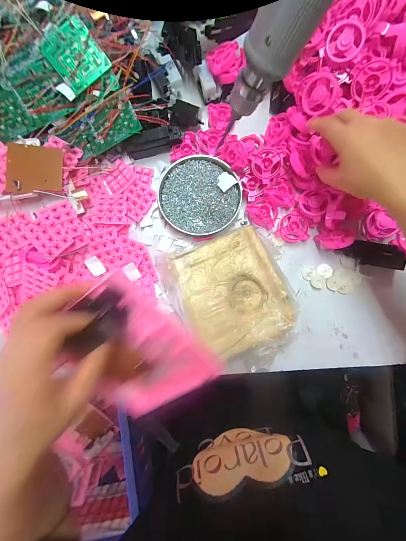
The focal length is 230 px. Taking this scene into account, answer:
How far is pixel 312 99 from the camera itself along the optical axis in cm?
34.0

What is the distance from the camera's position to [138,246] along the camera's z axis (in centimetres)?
38.0

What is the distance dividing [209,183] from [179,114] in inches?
5.33

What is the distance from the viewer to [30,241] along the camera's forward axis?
339 millimetres

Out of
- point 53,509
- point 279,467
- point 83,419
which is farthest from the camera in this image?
point 83,419

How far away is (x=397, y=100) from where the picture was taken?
324 mm

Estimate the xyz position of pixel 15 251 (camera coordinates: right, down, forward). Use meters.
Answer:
(-0.283, -0.028, 0.344)

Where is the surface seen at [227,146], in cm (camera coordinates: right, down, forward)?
(4.2, -20.8, 38.3)

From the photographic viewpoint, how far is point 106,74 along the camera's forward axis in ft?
1.173

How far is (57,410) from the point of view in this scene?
6.96 inches

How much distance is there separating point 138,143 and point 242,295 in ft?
0.993

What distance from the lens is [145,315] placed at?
0.738 feet

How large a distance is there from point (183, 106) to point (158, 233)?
221 mm

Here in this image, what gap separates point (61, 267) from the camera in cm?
36.1

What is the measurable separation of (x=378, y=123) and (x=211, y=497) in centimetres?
43.5

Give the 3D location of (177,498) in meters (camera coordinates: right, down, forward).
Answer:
(-0.024, 0.214, 0.215)

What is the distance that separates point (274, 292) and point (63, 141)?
0.413 metres

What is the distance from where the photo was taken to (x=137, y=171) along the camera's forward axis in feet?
1.312

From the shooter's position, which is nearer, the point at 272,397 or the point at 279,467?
the point at 279,467

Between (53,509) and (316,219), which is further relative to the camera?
(316,219)

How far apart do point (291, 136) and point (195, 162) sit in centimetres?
16.3

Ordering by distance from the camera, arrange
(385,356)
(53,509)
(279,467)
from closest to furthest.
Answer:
(279,467) → (53,509) → (385,356)
